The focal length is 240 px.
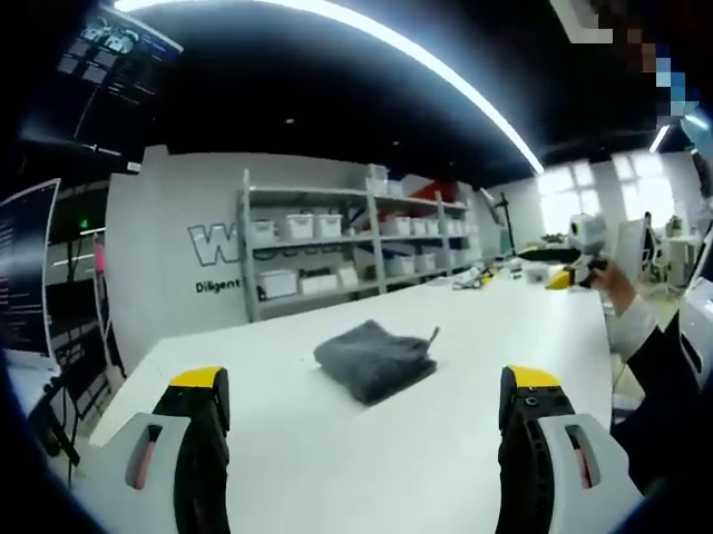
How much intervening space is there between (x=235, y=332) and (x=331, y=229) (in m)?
1.80

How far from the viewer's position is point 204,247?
7.382 ft

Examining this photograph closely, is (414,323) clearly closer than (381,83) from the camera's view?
Yes

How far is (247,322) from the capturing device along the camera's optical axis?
98.47 inches

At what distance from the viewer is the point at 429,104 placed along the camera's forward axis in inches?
96.07

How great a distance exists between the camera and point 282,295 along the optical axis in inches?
95.91

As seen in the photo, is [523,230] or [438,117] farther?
[523,230]

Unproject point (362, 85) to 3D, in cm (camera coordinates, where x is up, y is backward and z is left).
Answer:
(196.2, -201.9, -2.3)

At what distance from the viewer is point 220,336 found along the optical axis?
78.7 centimetres

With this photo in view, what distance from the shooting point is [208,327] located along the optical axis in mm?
2199

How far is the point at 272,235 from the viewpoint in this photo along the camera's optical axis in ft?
7.51

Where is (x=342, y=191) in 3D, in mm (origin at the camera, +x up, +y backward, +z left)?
(858, -2644, 207)

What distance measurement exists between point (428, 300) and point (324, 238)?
5.212 ft

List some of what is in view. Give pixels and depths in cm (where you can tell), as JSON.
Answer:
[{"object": "white table", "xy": [334, 446], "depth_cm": 22.1}, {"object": "monitor", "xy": [111, 67]}, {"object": "folded grey towel", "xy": [373, 359], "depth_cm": 36.4}]

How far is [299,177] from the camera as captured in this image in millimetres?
3053

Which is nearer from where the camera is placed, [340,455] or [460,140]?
[340,455]

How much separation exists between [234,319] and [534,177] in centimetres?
684.2

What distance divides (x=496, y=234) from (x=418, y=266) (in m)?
2.97
